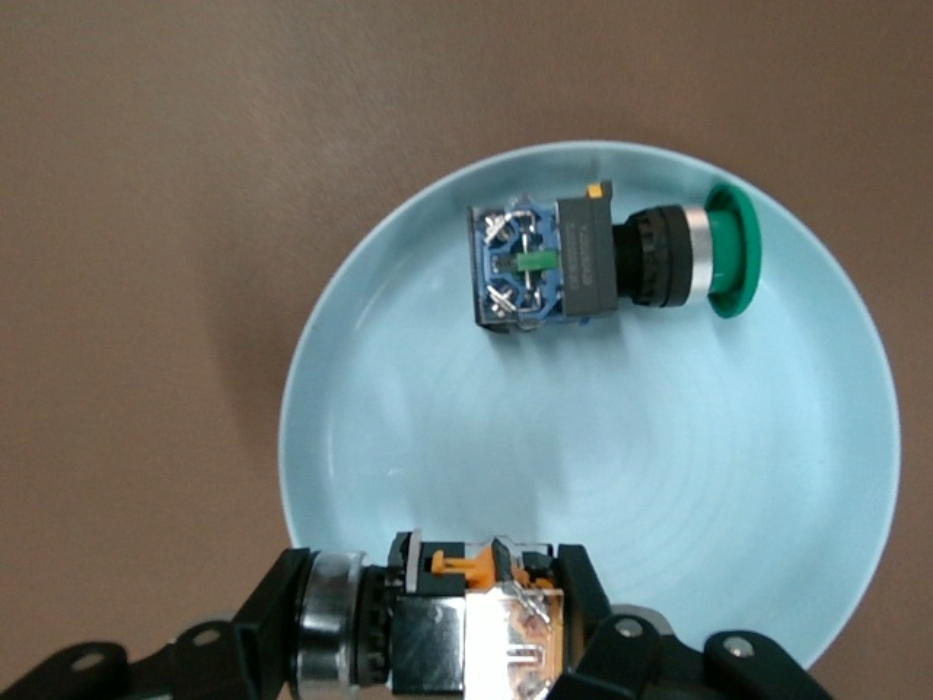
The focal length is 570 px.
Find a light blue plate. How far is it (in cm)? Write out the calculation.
Location: (717, 455)
Endpoints: (319, 306), (898, 454)
Apparent span = sqrt((898 - 319)^2 + (454 - 306)^2) = 598 px
True span: about 17.8 cm
Distance from the camera = focal length * true span / apparent span = 570 * 17.8 / 598 = 17.0 cm
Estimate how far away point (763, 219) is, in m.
0.165
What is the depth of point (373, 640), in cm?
13.2
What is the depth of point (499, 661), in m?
0.128
